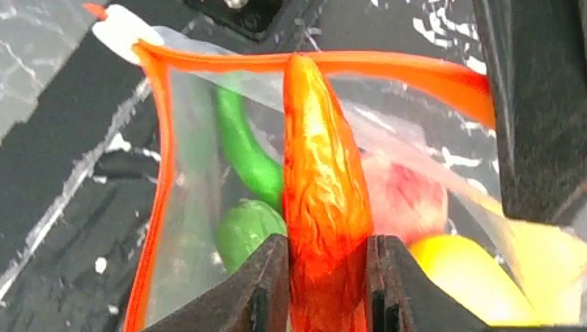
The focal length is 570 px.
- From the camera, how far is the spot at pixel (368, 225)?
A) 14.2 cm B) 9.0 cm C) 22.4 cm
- A
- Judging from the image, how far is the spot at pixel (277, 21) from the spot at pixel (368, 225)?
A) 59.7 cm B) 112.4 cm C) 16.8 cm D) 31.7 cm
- D
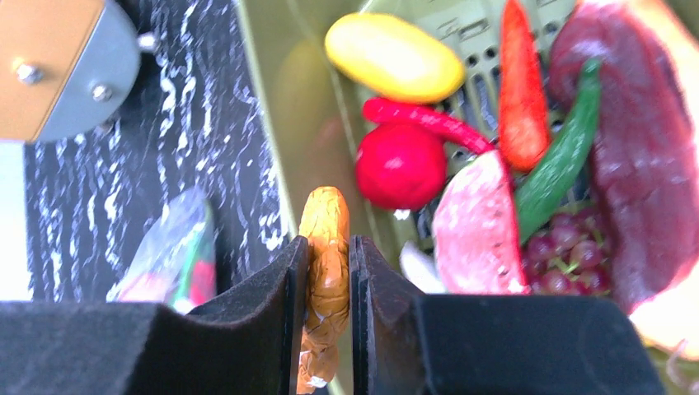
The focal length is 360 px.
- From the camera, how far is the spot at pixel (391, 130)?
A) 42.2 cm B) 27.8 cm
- B
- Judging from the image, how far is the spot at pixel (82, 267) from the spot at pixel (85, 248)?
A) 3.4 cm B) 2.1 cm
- A
